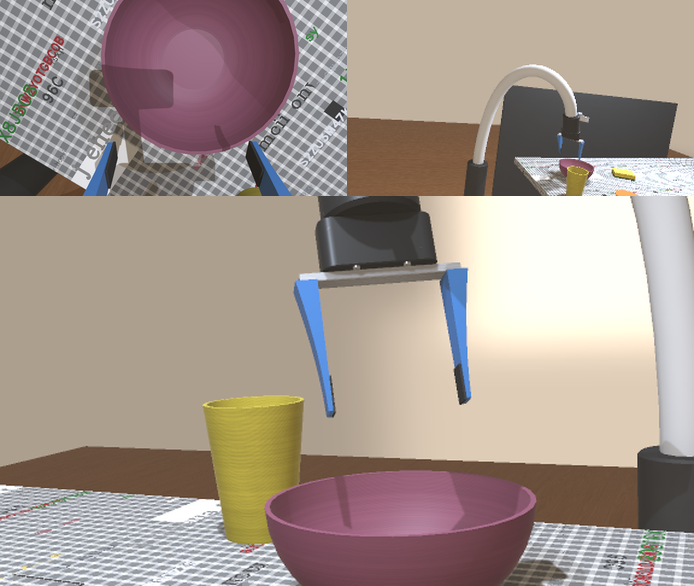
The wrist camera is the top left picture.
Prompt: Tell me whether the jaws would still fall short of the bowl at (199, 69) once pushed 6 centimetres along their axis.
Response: Yes

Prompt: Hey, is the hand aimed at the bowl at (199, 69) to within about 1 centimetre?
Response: No

